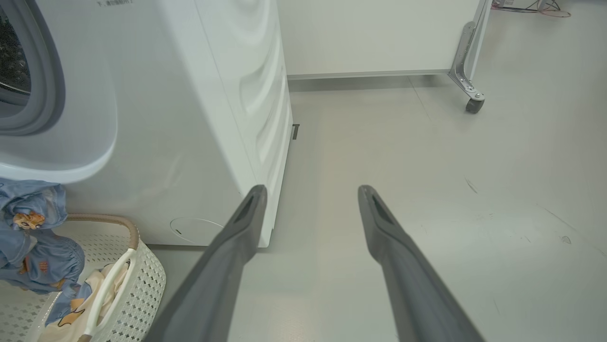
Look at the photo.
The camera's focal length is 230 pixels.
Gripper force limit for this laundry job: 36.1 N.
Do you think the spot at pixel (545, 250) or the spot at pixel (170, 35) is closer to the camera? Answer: spot at pixel (170, 35)
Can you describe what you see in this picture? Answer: A two-fingered gripper points down at a pale floor beside a white front-loading machine, with a perforated laundry basket holding clothes at the lower left and a white panel on a wheeled stand in the background.
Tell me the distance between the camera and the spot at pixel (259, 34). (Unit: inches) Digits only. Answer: 15.8
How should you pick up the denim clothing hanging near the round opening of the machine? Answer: Pinch a thick fold of the fabric firmly and lift it slowly so it doesn't snag on the machine or the basket.
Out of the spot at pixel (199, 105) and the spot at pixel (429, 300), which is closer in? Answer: spot at pixel (429, 300)
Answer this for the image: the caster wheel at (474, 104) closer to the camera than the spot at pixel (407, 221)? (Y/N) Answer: N.
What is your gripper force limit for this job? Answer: 36.1 N
